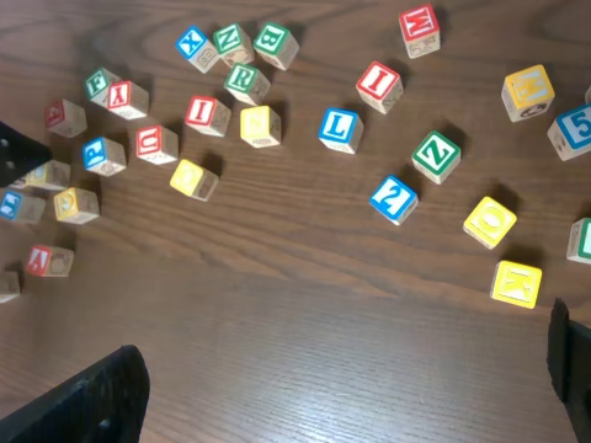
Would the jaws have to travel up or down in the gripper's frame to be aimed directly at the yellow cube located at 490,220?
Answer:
down
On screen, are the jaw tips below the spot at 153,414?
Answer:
no
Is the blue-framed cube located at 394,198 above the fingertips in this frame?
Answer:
yes
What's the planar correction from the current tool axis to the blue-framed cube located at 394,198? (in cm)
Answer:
right 4.9; down 5.2
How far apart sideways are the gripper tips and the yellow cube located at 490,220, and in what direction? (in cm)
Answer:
right 12.1
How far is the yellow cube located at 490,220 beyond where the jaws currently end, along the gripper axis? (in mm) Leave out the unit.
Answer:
213
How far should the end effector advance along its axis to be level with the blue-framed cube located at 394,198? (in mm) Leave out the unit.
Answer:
241
